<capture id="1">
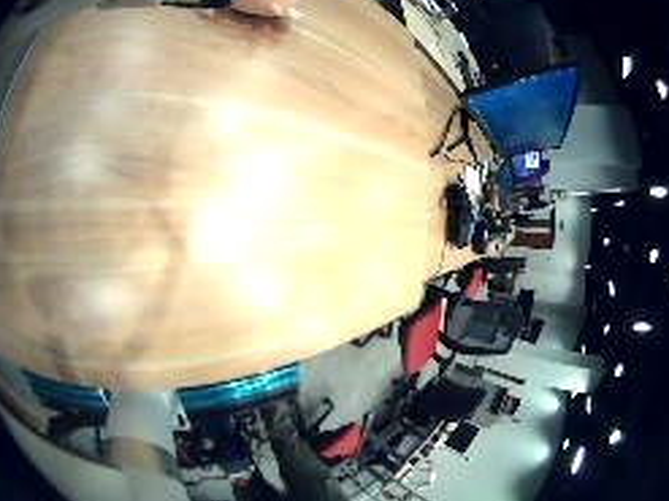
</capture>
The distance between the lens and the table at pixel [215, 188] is 17.1cm.
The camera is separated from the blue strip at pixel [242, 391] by 28.8cm.
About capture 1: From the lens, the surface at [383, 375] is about 194.5cm away.
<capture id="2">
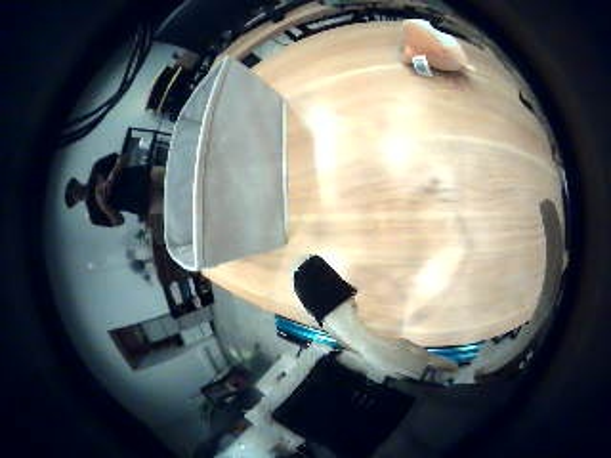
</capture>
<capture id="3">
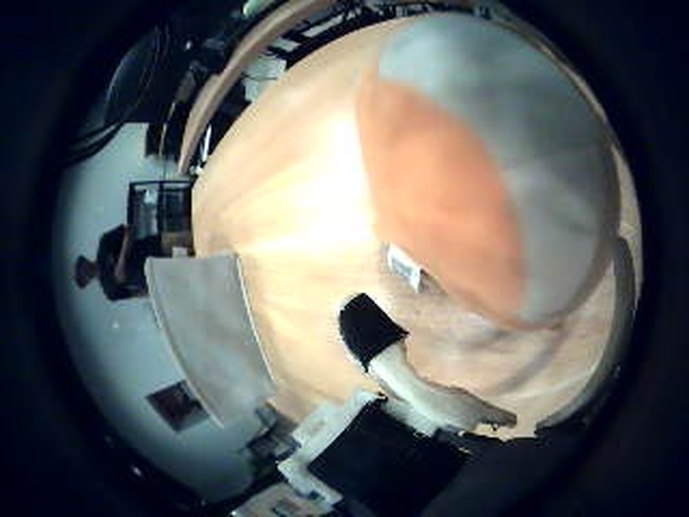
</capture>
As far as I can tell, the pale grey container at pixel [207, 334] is 19.5cm from the camera.
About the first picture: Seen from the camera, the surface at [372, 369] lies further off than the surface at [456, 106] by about 113.2cm.
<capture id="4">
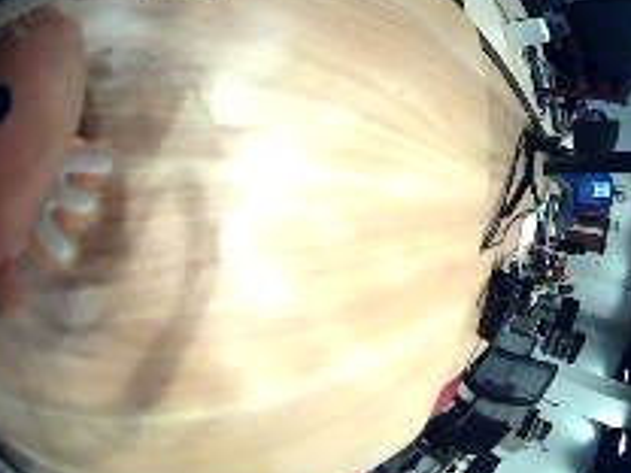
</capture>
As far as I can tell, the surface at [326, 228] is 14.5cm from the camera.
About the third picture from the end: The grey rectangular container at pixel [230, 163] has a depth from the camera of 15.6cm.
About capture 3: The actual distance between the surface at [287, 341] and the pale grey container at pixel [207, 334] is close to 13.4cm.
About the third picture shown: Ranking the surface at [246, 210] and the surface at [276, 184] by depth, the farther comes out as the surface at [246, 210].
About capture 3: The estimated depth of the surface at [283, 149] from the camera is 16.8cm.
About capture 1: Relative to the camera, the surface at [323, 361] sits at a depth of 136.1cm.
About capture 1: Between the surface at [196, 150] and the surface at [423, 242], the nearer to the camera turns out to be the surface at [196, 150].
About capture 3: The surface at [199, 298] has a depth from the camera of 19.4cm.
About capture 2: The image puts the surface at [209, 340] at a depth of 214.2cm.
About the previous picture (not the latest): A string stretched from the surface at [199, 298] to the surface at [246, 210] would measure 15.8cm.
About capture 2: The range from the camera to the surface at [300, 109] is 23.2cm.
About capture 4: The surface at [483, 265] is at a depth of 39.6cm.
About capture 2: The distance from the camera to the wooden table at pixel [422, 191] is 14.9cm.
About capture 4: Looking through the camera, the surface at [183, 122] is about 9.3cm away.
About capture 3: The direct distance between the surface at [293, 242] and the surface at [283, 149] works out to 11.4cm.
